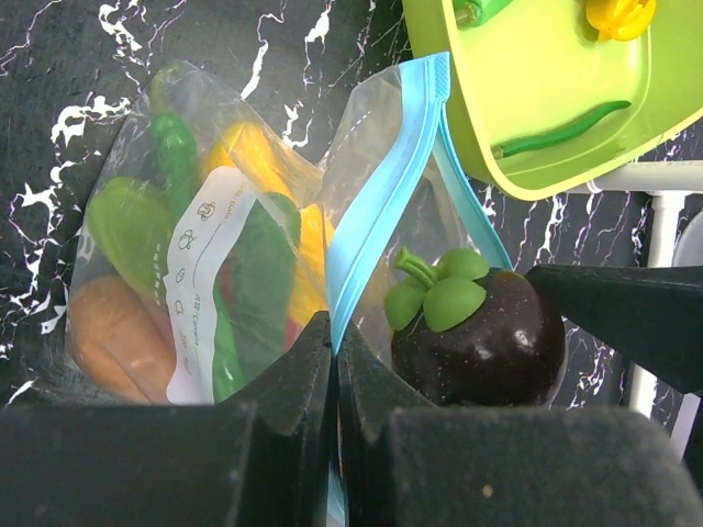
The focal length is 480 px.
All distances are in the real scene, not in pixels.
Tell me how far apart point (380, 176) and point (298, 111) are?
252mm

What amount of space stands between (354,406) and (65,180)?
0.297 m

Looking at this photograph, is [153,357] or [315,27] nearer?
[153,357]

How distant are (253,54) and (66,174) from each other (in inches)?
6.05

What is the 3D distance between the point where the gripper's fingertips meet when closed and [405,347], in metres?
0.031

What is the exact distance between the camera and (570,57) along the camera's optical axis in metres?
0.499

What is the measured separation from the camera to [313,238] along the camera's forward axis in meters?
0.184

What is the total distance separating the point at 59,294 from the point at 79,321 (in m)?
0.034

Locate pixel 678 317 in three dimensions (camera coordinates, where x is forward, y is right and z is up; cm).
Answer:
(15.6, 10.7, -1.8)

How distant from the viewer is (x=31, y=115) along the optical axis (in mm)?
286

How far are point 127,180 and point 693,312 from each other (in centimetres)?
29.1

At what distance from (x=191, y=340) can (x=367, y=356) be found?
12.7 centimetres

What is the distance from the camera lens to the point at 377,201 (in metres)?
0.136

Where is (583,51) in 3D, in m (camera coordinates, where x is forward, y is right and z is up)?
(0.507, 0.247, 0.226)

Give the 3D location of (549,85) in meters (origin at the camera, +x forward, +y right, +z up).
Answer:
(0.490, 0.203, 0.183)

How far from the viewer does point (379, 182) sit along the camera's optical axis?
5.44 inches

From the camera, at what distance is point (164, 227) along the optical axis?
255 mm

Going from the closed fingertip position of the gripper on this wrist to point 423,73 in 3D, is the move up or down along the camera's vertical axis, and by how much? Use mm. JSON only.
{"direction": "up", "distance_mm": 79}

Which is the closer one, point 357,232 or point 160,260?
point 357,232

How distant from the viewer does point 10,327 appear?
295mm

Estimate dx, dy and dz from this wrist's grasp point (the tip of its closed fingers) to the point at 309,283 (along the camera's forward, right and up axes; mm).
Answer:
(28, -10, 12)

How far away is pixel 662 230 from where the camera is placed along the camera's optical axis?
593 mm

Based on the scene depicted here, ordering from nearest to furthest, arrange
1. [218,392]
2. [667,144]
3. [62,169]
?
[218,392] < [62,169] < [667,144]

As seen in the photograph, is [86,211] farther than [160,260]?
Yes

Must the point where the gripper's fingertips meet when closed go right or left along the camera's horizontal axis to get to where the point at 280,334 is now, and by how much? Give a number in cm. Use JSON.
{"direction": "left", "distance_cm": 2.1}

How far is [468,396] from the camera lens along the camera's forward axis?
0.153 m

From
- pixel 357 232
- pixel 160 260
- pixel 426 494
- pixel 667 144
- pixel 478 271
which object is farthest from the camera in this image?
pixel 667 144
